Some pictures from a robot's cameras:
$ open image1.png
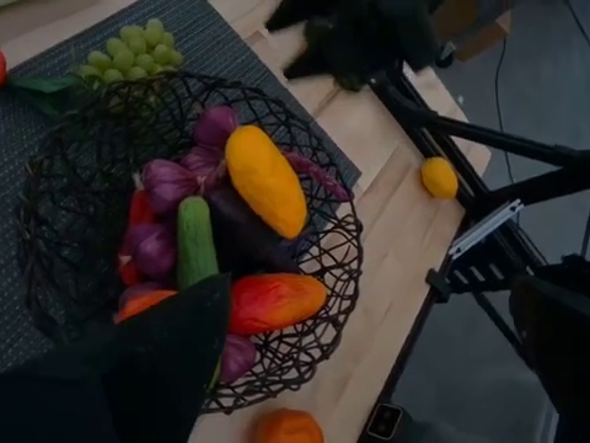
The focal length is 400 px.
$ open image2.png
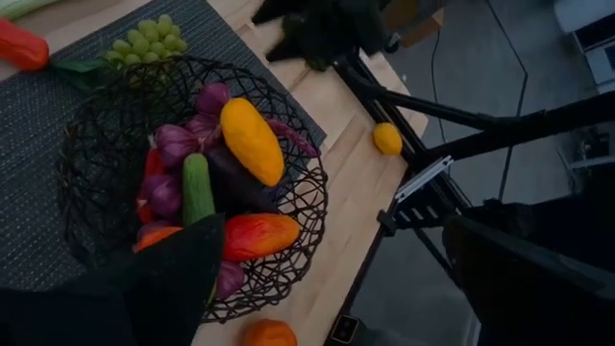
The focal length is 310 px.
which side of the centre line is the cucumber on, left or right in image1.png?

Left

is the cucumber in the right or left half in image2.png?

Left

